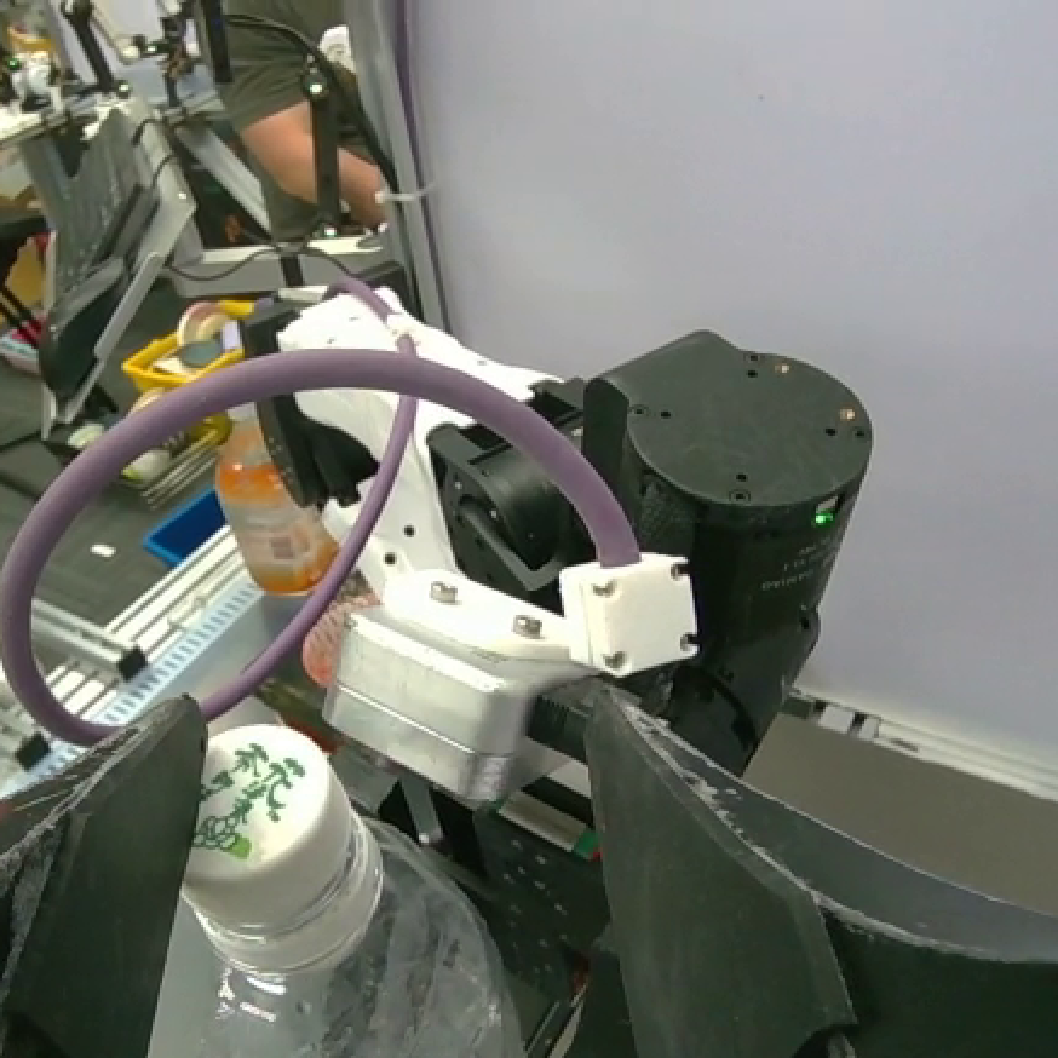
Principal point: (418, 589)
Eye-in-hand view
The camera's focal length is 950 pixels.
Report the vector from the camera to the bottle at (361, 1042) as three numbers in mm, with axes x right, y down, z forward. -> (-10, 78, 162)
